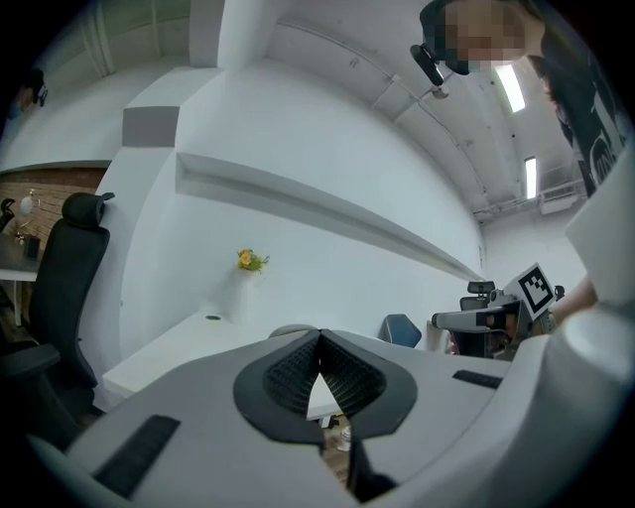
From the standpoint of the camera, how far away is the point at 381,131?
1.276 m

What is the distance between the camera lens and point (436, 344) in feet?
4.598

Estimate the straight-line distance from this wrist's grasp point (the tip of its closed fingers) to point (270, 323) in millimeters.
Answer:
683

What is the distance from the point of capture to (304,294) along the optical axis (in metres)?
0.844

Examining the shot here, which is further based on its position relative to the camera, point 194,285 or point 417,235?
point 417,235

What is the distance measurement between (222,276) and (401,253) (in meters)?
1.385

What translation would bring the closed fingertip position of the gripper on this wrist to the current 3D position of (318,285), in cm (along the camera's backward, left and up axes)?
(-78.1, 0.3, -13.9)

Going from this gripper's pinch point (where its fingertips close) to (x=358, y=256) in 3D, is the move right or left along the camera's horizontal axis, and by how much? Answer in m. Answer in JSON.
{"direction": "right", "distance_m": 0.283}

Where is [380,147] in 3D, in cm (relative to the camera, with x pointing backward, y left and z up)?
(-118.0, -58.9, 100.6)

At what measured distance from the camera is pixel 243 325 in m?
0.559

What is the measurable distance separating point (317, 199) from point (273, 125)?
569 mm

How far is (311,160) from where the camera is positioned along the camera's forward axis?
32.09 inches

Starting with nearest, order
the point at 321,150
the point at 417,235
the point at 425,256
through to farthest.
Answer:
1. the point at 321,150
2. the point at 417,235
3. the point at 425,256

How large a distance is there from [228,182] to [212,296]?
643 millimetres

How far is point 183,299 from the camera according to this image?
1.885 ft

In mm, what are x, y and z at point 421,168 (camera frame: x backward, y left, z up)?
(-1510, -1294, 1075)

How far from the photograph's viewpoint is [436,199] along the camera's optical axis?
1.509m

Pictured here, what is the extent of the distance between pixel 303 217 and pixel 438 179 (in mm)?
2233

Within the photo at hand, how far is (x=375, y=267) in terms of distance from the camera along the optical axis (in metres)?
1.103

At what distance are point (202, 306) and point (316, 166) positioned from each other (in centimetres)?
98.7

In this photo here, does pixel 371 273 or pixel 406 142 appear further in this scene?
pixel 406 142

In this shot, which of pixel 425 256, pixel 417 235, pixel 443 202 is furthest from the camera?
pixel 443 202

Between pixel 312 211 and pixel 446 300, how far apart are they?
2.109 m

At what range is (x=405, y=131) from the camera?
160.9 centimetres

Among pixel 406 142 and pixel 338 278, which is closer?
pixel 338 278

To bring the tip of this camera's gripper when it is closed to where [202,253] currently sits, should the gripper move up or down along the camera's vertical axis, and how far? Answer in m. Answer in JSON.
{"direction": "up", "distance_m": 0.054}

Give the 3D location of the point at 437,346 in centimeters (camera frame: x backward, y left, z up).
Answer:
(-141.4, -150.7, -118.4)
